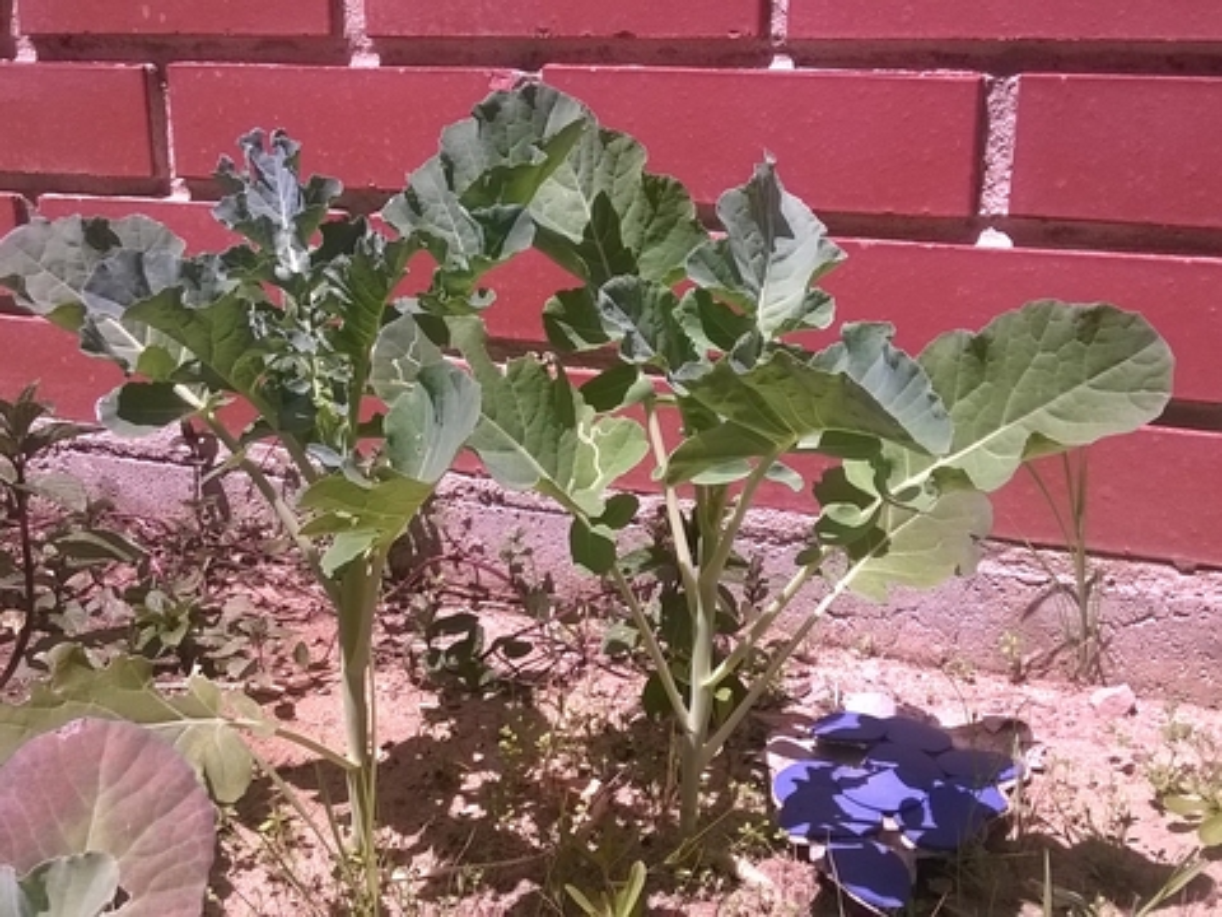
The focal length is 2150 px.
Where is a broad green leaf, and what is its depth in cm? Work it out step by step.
Position in the image: (1039, 388)
Edges: (889, 449), (1164, 342)
Size in pixels = √((1164 − 889)² + (449 − 342)²) = 295 px
True size ≈ 12.1 cm
Distance from the camera = focal length × true size ÷ size in pixels = 2150 × 12.1 ÷ 295 = 88.2 cm
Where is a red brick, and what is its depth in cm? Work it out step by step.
Position in the image: (800, 128)
Edges: (546, 77), (973, 154)
Size in pixels = √((973 − 546)² + (154 − 77)²) = 434 px
True size ≈ 22.6 cm
Distance from the camera = focal length × true size ÷ size in pixels = 2150 × 22.6 ÷ 434 = 112.0 cm
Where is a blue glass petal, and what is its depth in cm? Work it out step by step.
Position in the image: (945, 818)
Edges: (905, 831), (989, 806)
Size in pixels = √((989 − 905)² + (831 − 806)²) = 88 px
True size ≈ 3.9 cm
Distance from the camera = focal length × true size ÷ size in pixels = 2150 × 3.9 ÷ 88 = 95.3 cm
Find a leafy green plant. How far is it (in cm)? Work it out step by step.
Position in the image: (744, 393)
Edges: (385, 210), (989, 508)
Size in pixels = √((989 − 385)² + (508 − 210)²) = 674 px
True size ≈ 28.1 cm
Distance from the camera = focal length × true size ÷ size in pixels = 2150 × 28.1 ÷ 674 = 89.6 cm
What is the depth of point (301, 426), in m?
0.898
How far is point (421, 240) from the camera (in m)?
0.894
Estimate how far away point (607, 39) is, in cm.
114.6
